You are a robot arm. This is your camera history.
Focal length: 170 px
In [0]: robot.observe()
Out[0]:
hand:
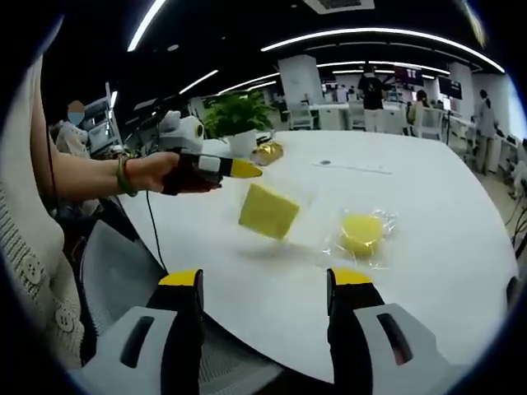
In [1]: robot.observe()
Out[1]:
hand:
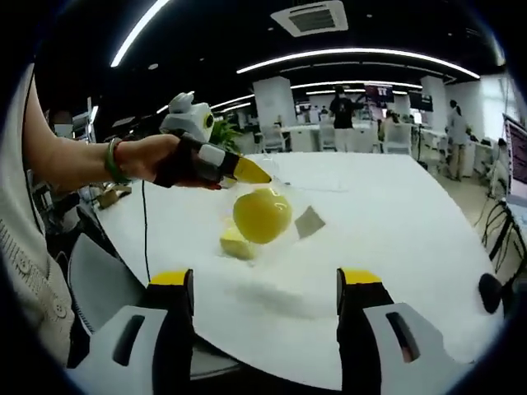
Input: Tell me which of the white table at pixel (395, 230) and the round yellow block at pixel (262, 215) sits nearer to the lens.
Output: The round yellow block.
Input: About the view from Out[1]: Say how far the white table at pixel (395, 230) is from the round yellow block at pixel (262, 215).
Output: About 0.349 m.
